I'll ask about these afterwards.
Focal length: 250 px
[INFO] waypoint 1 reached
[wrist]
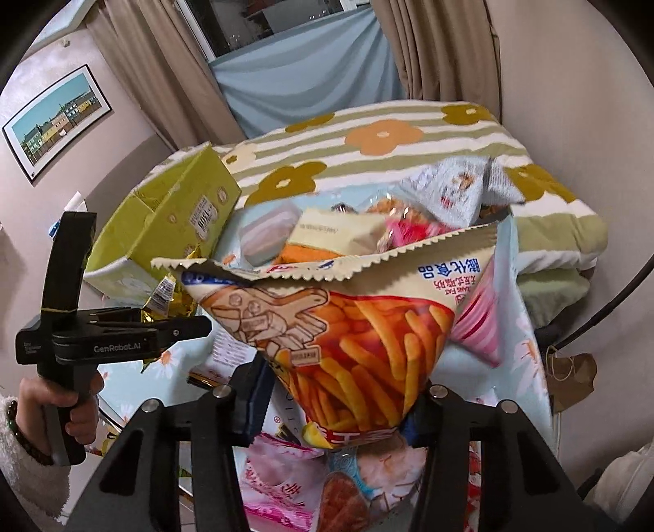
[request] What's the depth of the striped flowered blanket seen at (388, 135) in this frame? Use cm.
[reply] 77.1 centimeters.
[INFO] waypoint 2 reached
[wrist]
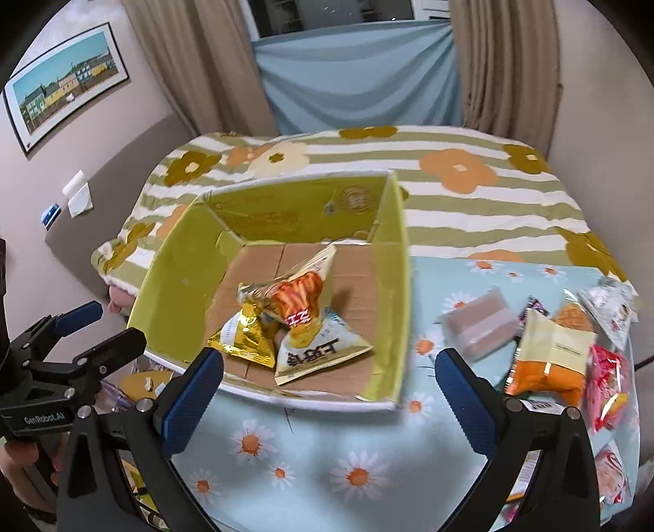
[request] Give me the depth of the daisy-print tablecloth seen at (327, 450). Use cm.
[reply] 22.7 centimeters.
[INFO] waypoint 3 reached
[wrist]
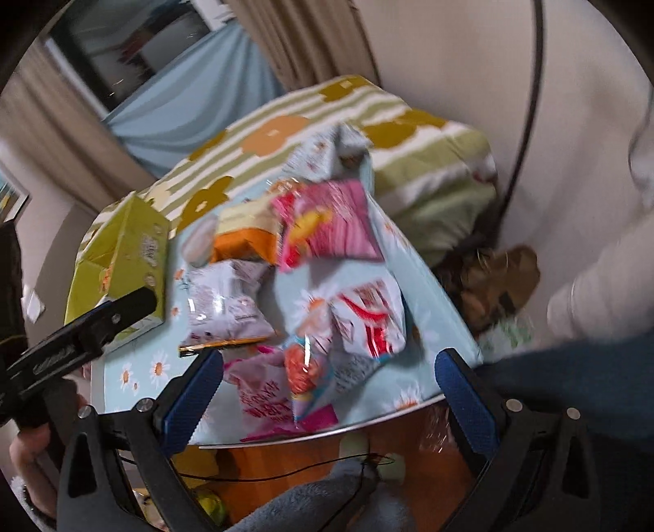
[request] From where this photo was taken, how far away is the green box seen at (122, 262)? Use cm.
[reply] 29.4 centimeters.
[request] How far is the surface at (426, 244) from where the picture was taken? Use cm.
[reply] 60.4 centimeters.
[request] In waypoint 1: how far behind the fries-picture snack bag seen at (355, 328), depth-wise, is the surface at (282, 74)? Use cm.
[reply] 101.9 centimeters.
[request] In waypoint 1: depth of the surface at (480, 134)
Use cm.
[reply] 61.8 centimeters.
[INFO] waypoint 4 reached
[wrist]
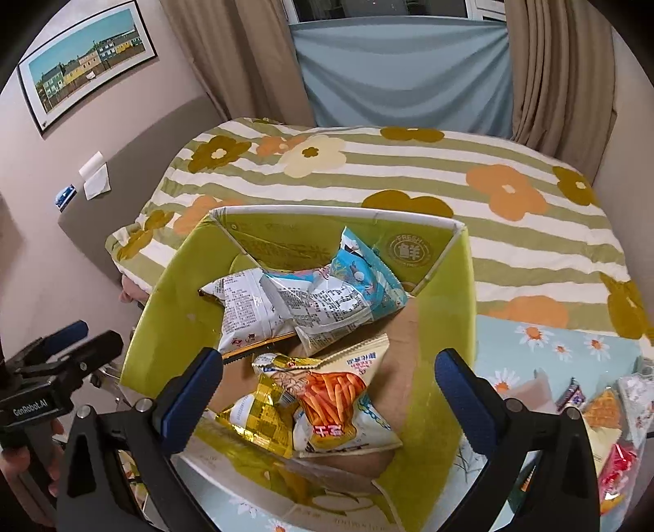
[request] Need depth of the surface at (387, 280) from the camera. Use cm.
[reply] 25.5 centimeters.
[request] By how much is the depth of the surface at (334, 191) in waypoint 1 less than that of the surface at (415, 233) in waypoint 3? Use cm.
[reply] 21.7 centimeters.
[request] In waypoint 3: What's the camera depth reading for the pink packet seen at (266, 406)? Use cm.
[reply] 20.2 centimeters.
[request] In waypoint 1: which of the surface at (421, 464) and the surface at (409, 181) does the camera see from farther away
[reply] The surface at (409, 181).
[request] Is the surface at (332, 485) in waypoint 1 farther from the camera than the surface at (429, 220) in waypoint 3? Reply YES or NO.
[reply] NO.
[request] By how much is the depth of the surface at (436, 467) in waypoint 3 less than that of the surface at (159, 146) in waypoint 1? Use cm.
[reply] 67.5 centimeters.
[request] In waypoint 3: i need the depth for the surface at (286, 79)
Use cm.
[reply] 102.5 centimeters.
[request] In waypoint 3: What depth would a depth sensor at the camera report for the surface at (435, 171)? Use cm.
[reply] 47.2 centimeters.
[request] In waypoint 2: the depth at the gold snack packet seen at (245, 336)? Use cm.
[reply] 27.9 centimeters.
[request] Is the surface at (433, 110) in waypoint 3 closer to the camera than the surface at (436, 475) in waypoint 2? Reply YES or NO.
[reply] NO.
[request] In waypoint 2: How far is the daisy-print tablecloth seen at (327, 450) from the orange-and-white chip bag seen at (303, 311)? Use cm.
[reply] 15.7 centimeters.
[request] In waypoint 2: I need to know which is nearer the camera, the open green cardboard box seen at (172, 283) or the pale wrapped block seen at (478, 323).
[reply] The pale wrapped block.
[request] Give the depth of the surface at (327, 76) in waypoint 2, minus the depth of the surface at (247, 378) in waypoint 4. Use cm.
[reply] 73.5 centimeters.
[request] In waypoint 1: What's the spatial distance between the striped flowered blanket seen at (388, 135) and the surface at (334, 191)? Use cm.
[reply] 59.9 centimeters.
